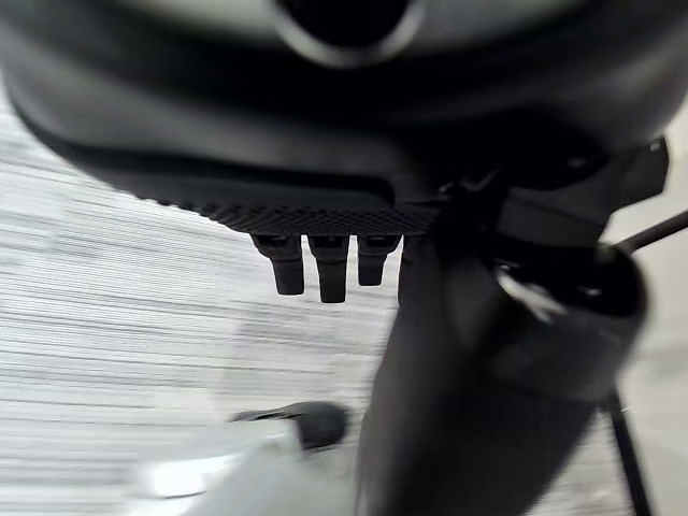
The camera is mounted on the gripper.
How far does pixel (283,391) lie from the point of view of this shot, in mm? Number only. 508
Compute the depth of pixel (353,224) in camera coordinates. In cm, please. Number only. 8.7
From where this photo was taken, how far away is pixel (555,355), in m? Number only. 0.066
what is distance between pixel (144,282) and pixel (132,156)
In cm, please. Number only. 50.7
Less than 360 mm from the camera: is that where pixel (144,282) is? Nope
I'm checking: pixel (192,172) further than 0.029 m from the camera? Yep
